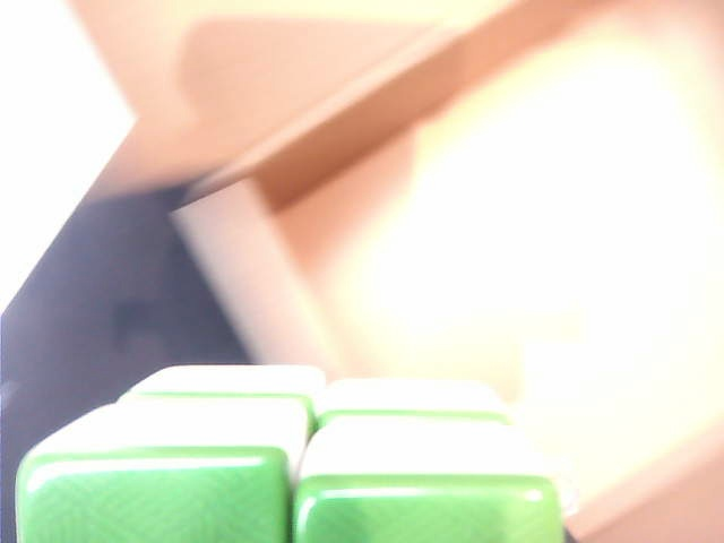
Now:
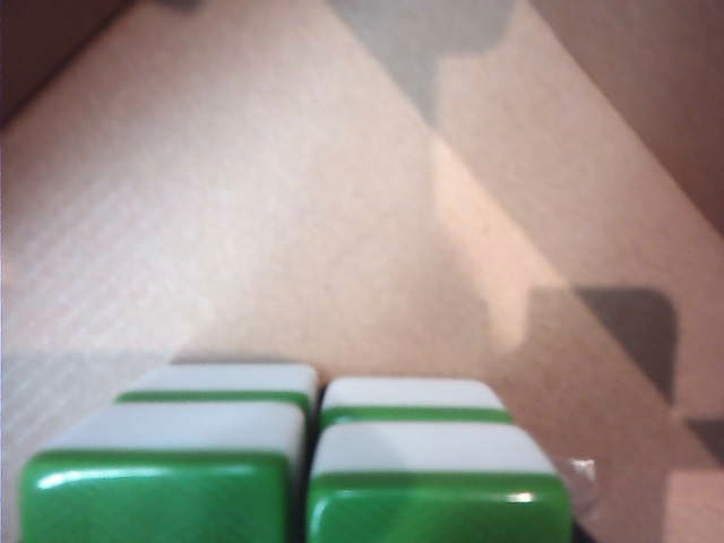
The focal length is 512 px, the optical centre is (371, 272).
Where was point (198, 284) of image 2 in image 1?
[546, 172]
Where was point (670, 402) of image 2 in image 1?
out of view
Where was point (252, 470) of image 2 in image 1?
moved
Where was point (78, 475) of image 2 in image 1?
moved
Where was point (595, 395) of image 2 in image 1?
out of view
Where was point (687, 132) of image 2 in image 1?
out of view
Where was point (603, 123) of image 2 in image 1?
out of view
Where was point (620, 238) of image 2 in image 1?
out of view
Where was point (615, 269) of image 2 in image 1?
out of view
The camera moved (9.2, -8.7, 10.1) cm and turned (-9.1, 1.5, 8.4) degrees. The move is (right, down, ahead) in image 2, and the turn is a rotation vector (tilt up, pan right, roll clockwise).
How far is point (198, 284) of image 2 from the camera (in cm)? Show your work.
Same point in image 1: (546, 172)
Lens distortion: small
Without the rotation = (546, 172) rotated by (9.1, -1.5, -8.4) degrees = (516, 61)
Parallax in x = 516 − 198 = 318 px
Pixels from centre = 516 − 371 = 145 px
Depth = (focal length × move right − pixels from centre × move ahead) / parallax = (512 × 9.2 − 145 × 10.1) / 318 = (4710.4 − 1464.5) / 318 = 3245.9 / 318 = 10.2 cm
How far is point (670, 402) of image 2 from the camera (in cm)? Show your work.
Same point in image 1: out of view, so can't triangulate
Depth by eye ≈ 10.6 cm
